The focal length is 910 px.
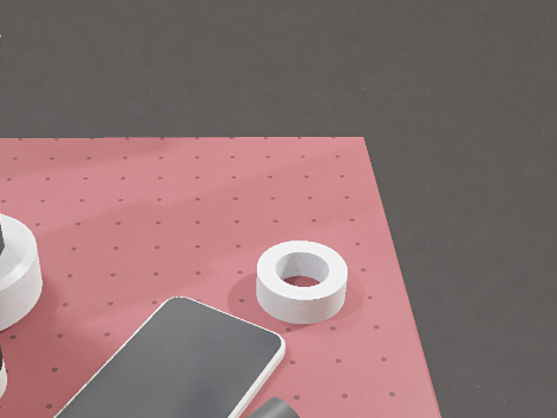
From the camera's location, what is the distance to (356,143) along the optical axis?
681 mm

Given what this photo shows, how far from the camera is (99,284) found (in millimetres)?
544

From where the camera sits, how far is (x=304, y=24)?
2480 millimetres

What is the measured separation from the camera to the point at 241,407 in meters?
0.462

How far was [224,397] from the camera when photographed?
46.6cm

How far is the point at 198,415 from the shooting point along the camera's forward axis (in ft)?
1.495

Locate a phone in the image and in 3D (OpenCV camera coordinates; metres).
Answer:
(139, 417), at (-0.069, 0.104, 0.453)
